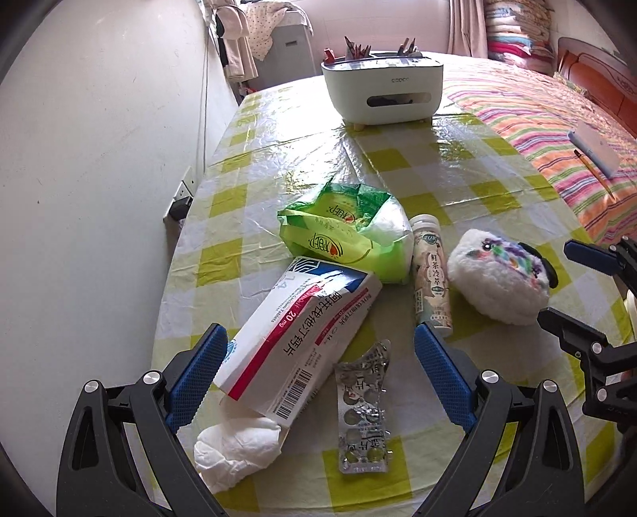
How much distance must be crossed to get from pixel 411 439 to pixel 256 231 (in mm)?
259

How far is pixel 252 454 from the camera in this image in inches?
4.45

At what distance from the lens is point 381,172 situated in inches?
11.85

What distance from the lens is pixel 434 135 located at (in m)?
0.340

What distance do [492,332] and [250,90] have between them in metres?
1.995

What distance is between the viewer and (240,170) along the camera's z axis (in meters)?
0.374

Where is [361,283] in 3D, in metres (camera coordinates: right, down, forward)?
(0.030, 0.016, 0.173)

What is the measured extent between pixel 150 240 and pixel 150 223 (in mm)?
44

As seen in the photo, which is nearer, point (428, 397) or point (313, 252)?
point (428, 397)

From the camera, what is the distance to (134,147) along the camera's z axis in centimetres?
42.9

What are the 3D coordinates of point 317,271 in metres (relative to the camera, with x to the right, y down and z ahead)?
(-0.001, 0.008, 0.189)

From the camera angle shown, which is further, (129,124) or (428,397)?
(129,124)

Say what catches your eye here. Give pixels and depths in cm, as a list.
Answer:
- emptied foil blister strip [364, 413]: 14.6 cm
- small tube [432, 275]: 17.2 cm
- red-and-white medicine box [295, 338]: 15.6 cm
- green wrapper [346, 235]: 18.6 cm
- crumpled tissue [235, 446]: 11.7 cm

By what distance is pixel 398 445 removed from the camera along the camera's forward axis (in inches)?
5.13

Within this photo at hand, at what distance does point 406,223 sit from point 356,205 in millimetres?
74

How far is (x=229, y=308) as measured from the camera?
0.735 ft

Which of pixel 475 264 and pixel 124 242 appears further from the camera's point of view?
pixel 124 242

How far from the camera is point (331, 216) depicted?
23.7 centimetres
